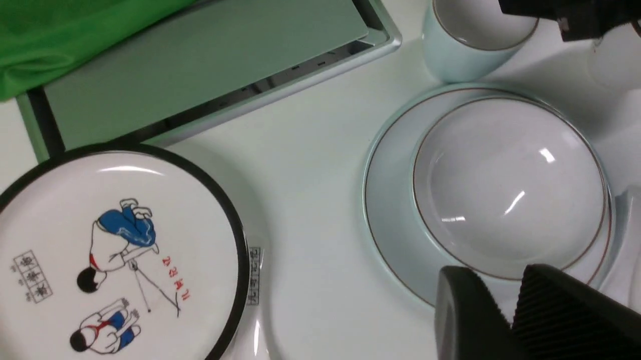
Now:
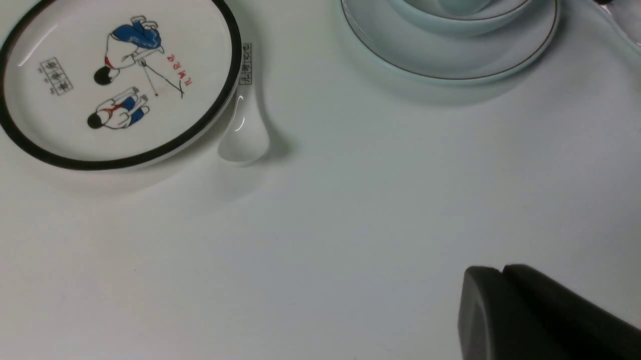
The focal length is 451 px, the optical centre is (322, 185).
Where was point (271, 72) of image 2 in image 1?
[280, 280]
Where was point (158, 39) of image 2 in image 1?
[152, 233]
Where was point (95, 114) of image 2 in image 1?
[79, 332]
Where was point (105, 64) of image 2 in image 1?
[90, 264]
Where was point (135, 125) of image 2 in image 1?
[125, 350]
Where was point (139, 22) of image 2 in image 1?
[130, 207]
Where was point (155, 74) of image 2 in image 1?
[148, 282]
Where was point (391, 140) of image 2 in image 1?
out of view
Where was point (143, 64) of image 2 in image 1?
[134, 267]
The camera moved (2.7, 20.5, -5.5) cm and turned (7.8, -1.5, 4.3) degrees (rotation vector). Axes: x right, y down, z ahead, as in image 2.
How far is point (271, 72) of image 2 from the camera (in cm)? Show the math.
In image 1: (280, 280)
Lens distortion: small
Without the rotation = (280, 280) rotated by (-7.8, 1.5, -4.3) degrees = (300, 349)
Shift in y = 349 - 72 = 277 px
Pixels from centre = 349 - 185 = 164 px
Depth = (focal length · move down - pixels from centre · move ahead) / shift = (451 · 20.5 - 164 · (-5.5)) / 277 = (9245.5 - (-902)) / 277 = 10147.5 / 277 = 36.6 cm
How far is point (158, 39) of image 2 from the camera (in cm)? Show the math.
In image 1: (152, 233)
Lens distortion: small
Without the rotation = (152, 233) rotated by (-7.8, 1.5, -4.3) degrees = (168, 308)
Shift in y = 308 - 39 = 269 px
Pixels from centre = 308 - 185 = 123 px
Depth = (focal length · move down - pixels from centre · move ahead) / shift = (451 · 20.5 - 123 · (-5.5)) / 269 = (9245.5 - (-676.5)) / 269 = 9922 / 269 = 36.9 cm
